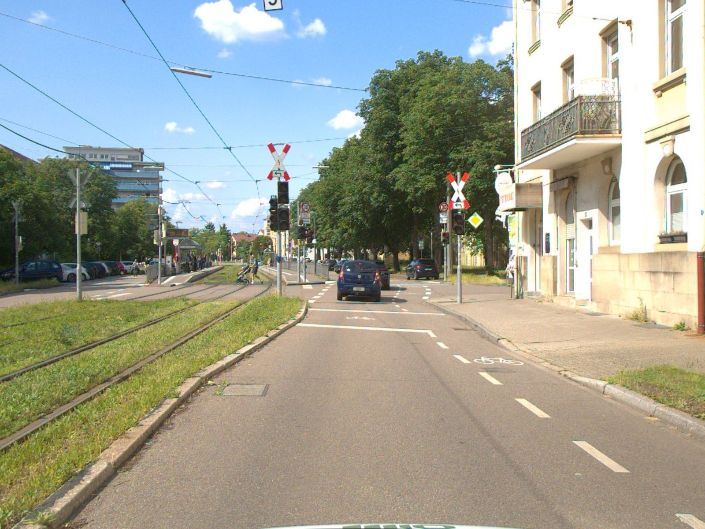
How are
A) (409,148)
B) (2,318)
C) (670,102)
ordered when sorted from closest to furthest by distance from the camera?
1. (670,102)
2. (2,318)
3. (409,148)

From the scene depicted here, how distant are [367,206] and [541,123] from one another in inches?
1732

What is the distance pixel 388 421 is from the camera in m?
6.88

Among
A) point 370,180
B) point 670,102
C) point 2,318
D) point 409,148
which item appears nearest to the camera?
point 670,102

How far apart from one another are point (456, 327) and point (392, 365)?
717cm

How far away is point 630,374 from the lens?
9.01m

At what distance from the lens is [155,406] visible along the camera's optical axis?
6.90m

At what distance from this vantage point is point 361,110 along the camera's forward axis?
58657 millimetres

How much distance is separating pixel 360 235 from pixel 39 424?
220 feet

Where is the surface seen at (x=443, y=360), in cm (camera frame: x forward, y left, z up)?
(1113, -143, -143)

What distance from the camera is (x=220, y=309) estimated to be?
20332 millimetres

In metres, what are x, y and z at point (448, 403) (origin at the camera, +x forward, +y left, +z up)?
(7.77, -1.05, -1.45)

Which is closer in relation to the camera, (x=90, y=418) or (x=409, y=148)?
(x=90, y=418)

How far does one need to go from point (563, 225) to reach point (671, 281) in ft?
25.0

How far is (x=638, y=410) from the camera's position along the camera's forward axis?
25.4ft

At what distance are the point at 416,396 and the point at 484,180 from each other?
35.8m

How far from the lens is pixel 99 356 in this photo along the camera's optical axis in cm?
1069

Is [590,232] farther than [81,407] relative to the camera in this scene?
Yes

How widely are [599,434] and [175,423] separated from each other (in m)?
3.80

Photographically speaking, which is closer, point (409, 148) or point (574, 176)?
point (574, 176)

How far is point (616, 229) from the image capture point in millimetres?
19057

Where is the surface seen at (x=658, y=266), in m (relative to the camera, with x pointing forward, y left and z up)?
(15.81, -6.84, -0.03)

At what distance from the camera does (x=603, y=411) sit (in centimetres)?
752
